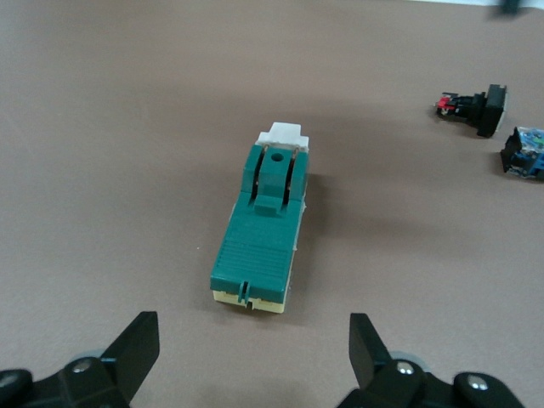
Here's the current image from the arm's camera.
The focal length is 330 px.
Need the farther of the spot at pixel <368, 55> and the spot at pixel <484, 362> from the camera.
spot at pixel <368, 55>
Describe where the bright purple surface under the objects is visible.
The surface isn't purple; it is a plain beige-grey that fills most of the photo.
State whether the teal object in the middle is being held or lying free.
Lying free
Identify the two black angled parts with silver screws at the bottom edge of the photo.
They are the fingers of the gripper.
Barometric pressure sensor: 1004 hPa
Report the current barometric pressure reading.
The barometric pressure reading is 1004 hPa.
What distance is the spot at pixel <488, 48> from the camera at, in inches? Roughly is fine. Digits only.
19
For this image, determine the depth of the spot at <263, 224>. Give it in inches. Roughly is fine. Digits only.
8
